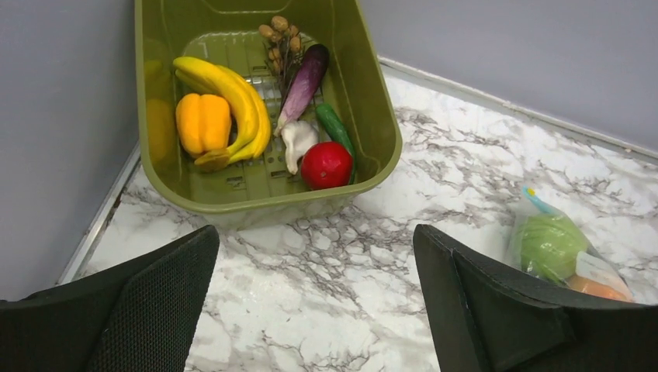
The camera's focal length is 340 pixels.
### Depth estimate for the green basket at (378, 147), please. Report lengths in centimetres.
~43.5 cm

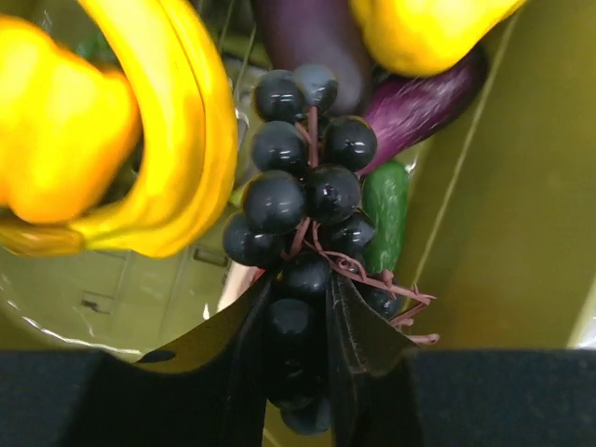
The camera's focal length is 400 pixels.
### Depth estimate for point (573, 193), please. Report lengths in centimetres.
~16.3 cm

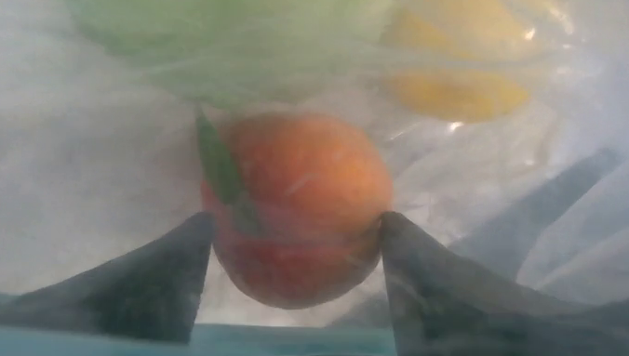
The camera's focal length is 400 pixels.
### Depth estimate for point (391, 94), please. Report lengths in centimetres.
~19.4 cm

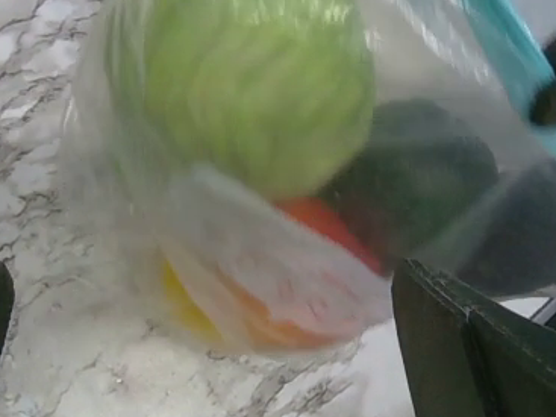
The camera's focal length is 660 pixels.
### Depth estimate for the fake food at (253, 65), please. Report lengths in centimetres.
~16.4 cm

